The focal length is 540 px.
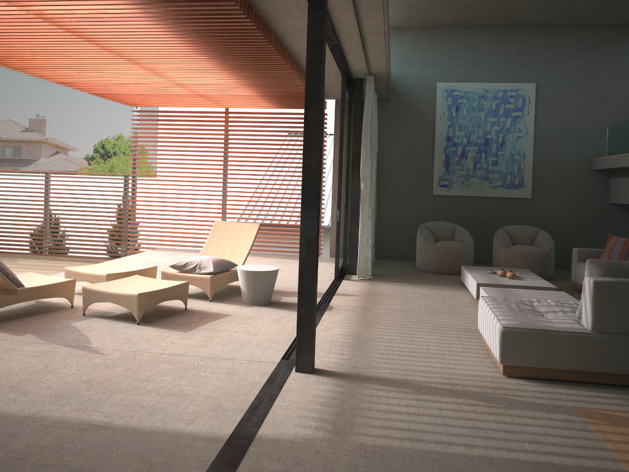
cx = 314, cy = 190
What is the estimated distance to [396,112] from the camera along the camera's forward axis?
10.0 metres

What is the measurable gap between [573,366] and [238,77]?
5.41 metres

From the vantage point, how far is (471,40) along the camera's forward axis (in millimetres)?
9853

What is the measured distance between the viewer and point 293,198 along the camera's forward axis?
10.4m

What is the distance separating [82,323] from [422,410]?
327cm

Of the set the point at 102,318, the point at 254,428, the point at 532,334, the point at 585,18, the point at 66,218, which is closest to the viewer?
the point at 254,428

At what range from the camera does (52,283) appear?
534 centimetres

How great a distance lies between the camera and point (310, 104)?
3807 millimetres

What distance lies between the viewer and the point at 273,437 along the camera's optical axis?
2.83 metres

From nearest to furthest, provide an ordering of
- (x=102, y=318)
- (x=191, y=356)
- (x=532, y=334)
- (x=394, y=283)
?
(x=532, y=334), (x=191, y=356), (x=102, y=318), (x=394, y=283)

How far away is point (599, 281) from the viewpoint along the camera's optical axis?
12.3ft

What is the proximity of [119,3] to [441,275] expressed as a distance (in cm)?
607

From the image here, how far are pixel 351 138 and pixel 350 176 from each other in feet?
2.02

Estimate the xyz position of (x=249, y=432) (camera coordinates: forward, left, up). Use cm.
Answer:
(287, 35, -128)

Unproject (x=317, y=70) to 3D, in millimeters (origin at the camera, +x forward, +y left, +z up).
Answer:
(3797, -24, 839)

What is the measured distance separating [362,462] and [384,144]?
25.8 ft

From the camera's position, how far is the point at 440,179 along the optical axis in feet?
32.5

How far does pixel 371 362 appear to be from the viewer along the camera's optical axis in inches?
161

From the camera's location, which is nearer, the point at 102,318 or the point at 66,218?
the point at 102,318

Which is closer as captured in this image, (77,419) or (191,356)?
(77,419)

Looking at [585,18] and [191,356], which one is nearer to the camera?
[191,356]

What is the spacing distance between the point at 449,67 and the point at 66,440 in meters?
8.81

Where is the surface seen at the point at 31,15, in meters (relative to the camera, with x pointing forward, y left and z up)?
(4.96, 2.59, 1.60)
